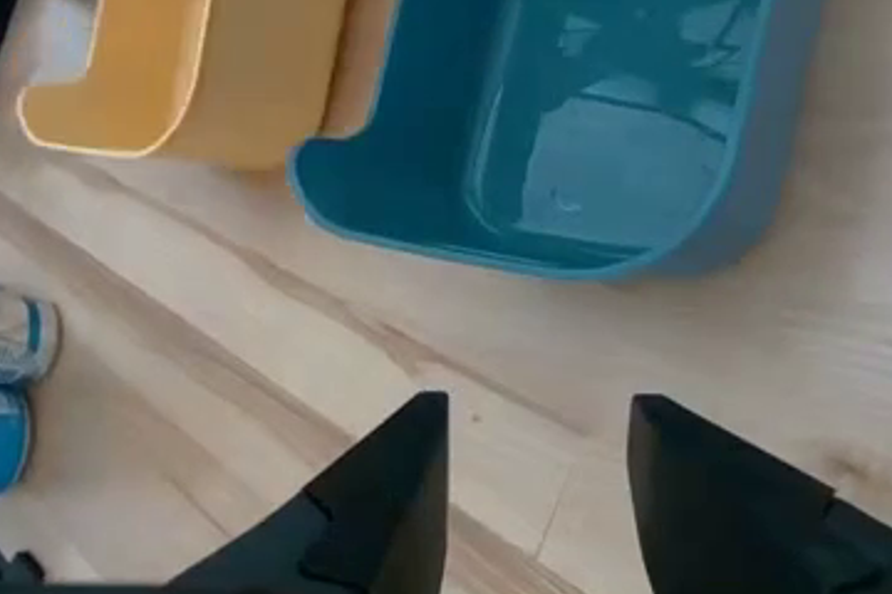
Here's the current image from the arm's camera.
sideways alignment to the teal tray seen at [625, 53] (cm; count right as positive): 4.5
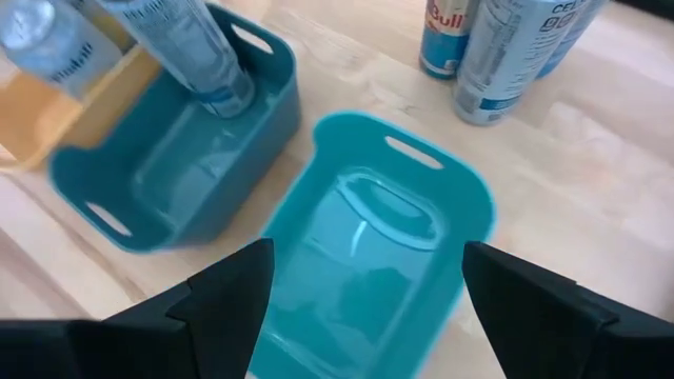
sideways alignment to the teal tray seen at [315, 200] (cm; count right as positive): -3.2
